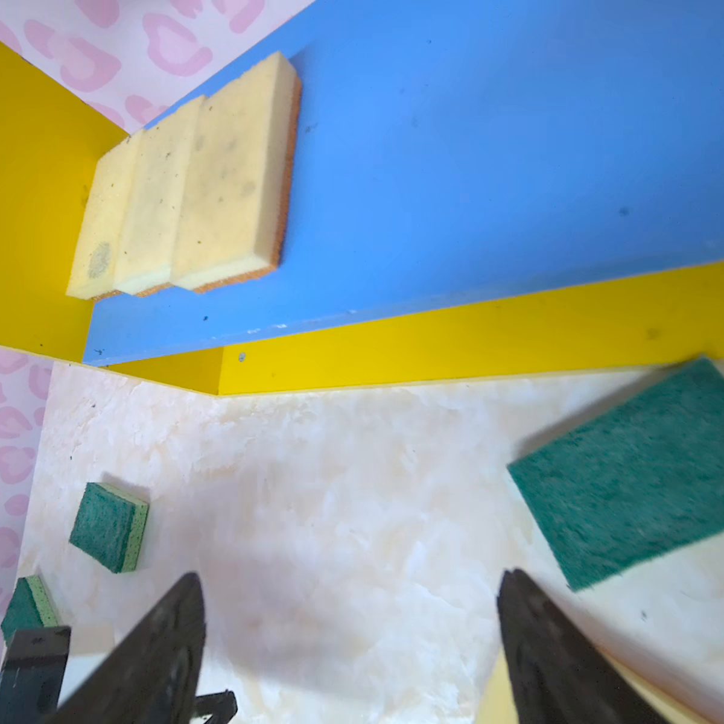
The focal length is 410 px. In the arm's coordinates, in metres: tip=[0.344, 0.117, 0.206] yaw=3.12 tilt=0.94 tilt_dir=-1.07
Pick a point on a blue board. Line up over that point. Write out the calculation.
Blue board: pixel (532, 144)
Spot straight below the gripper: (526, 535)
Error right in the picture ≈ 0.050 m
Error up in the picture ≈ 0.136 m
Picture right, in the arm's axes = (cos(yaw), sin(yaw)) = (cos(3.12), sin(3.12)) = (-1.000, 0.022)
Picture up, in the arm's axes = (-sin(yaw), cos(yaw)) = (-0.022, -1.000)
Move = error right × picture right + error up × picture up = 0.050 × (-1.000, 0.022) + 0.136 × (-0.022, -1.000) = (-0.053, -0.135) m
Target = tip + move = (0.344, 0.117) + (-0.053, -0.135) = (0.291, -0.018) m
Distance to move = √((-0.053)² + (-0.135)²) = 0.145 m
Lined up to begin with (within 0.02 m)? 0.145 ≥ 0.02, so no
